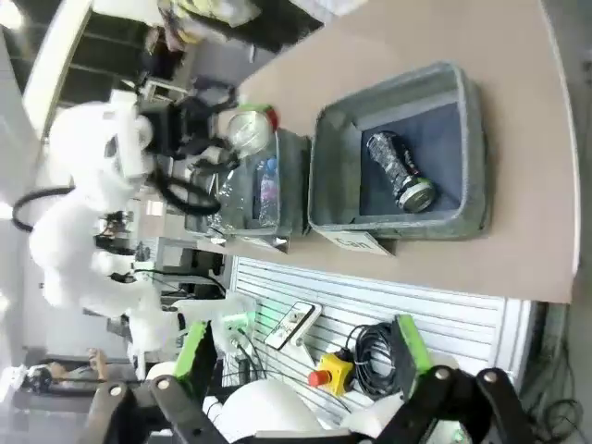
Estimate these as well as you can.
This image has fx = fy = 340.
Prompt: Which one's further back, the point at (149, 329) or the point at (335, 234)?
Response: point at (149, 329)

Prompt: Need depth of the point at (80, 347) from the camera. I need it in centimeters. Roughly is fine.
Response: 477

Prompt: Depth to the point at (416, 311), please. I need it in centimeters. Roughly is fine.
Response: 60

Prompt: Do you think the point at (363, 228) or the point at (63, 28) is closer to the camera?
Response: point at (363, 228)

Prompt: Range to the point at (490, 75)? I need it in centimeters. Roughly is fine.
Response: 39

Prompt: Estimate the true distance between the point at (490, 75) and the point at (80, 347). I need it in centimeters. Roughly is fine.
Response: 643

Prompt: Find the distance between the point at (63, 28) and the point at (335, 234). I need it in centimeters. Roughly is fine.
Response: 622

